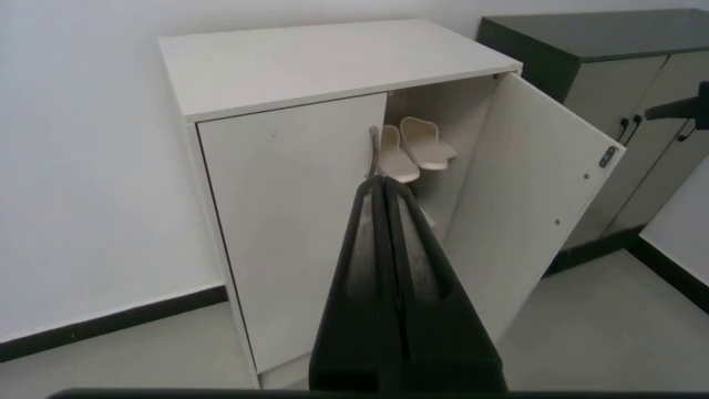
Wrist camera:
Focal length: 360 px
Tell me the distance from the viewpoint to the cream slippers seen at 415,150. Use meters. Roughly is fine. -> 0.59m.
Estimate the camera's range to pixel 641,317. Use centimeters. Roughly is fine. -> Looks like 95cm.
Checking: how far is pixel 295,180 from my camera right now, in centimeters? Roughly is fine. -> Its depth is about 40cm.
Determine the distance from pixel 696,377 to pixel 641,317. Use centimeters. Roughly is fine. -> Roughly 15cm in a straight line.
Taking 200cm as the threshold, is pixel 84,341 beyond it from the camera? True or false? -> false
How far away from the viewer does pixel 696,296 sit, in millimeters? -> Maybe 1003mm.
